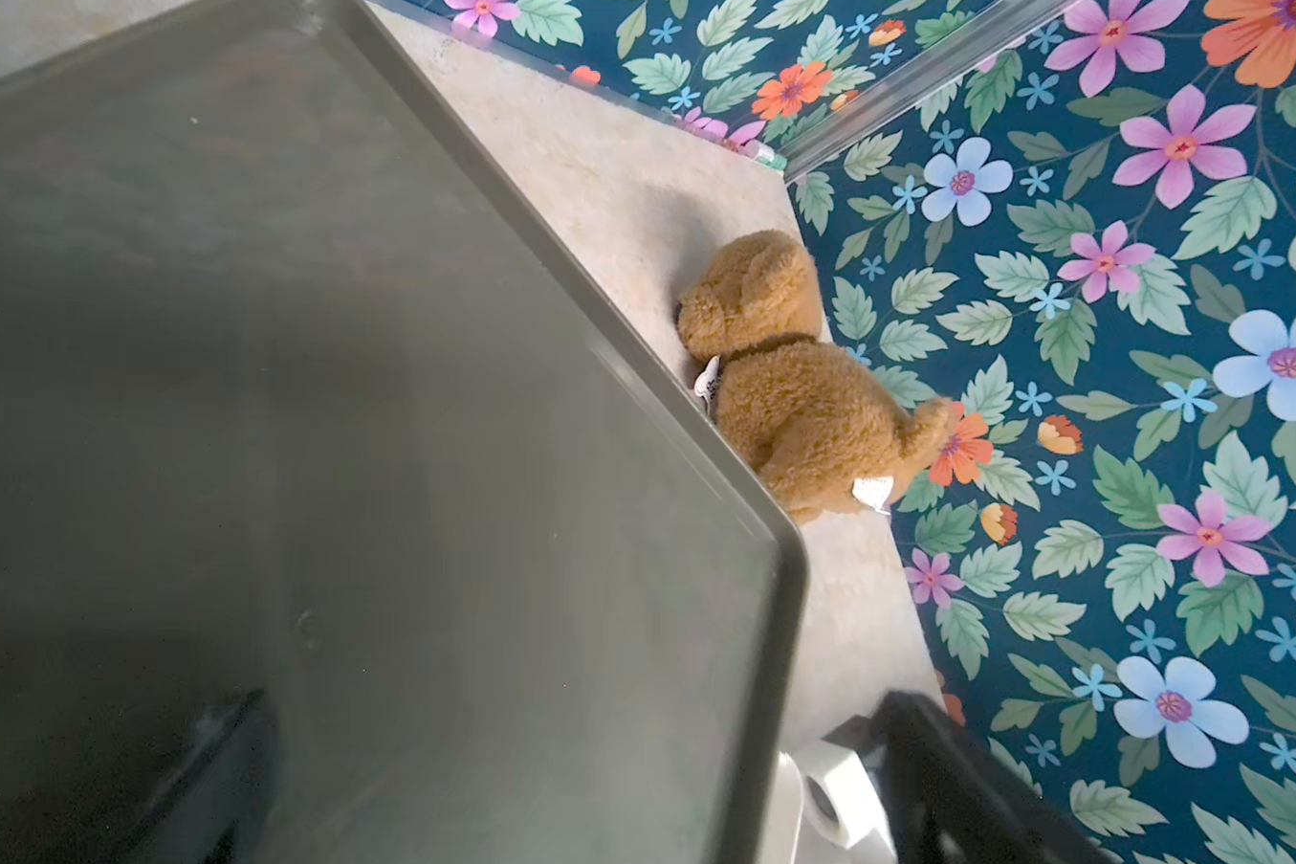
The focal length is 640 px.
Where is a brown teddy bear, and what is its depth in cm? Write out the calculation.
Position in the image: (803, 409)
Opposite edges: (700, 280), (904, 492)
Size in the image = sqrt((904 - 700)^2 + (492 - 280)^2) = 294 px
True size ≈ 21.5 cm
Depth = focal length * true size / size in the image = 640 * 21.5 / 294 = 46.8 cm
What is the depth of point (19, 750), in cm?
8.8
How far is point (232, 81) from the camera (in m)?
0.127
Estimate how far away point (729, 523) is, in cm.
18.2
